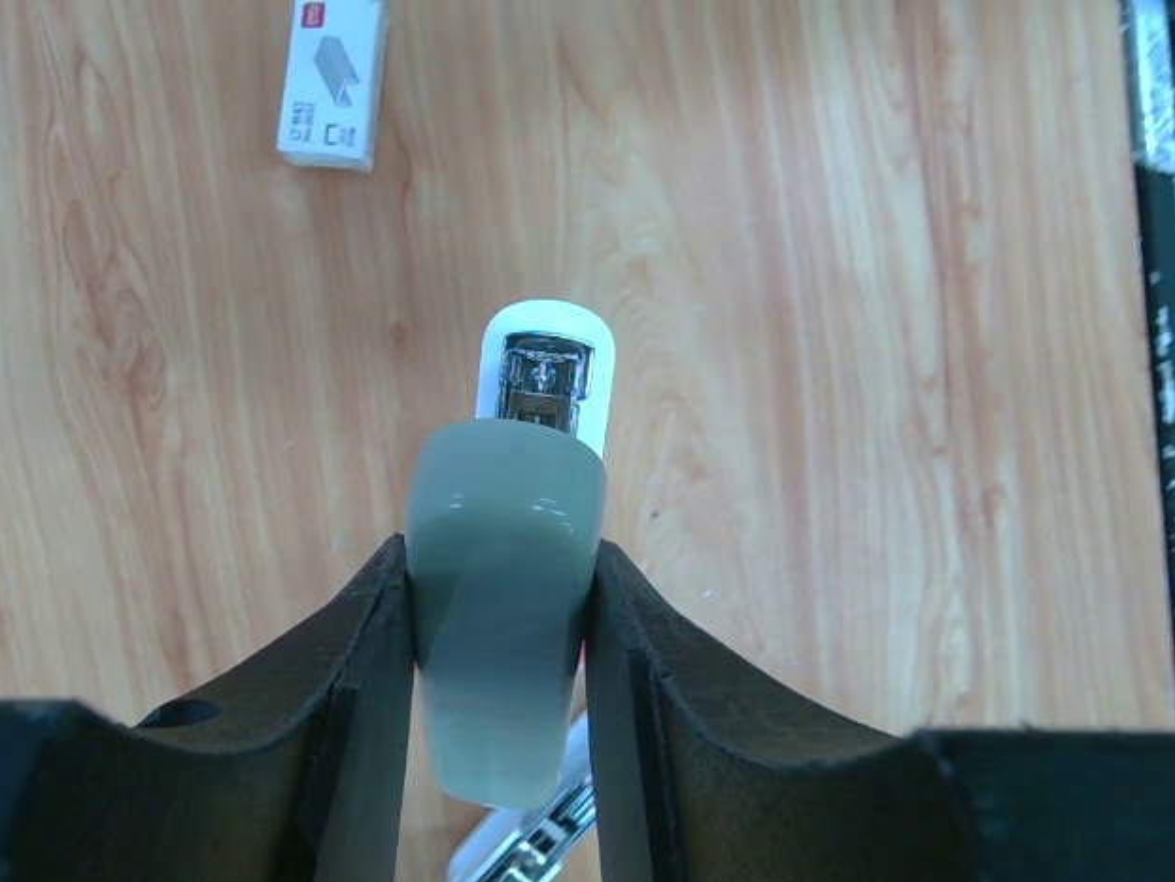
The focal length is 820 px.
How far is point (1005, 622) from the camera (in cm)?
29.3
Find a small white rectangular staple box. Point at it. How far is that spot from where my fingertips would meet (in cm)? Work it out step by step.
Where the fingertips would meet: at (502, 556), depth ≈ 14.9 cm
Small white rectangular staple box: at (342, 136), depth ≈ 27.6 cm
Ahead = object depth − fingertip depth = 27.6 − 14.9 = 12.7 cm
Right of the fingertips ≈ -5.5 cm
Down from the fingertips ≈ -12.7 cm
Distance = √(ahead² + right² + down²) = √(12.7² + (-5.5)² + (-12.7)²) = 18.8 cm
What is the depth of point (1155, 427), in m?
0.284
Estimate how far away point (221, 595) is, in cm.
31.5
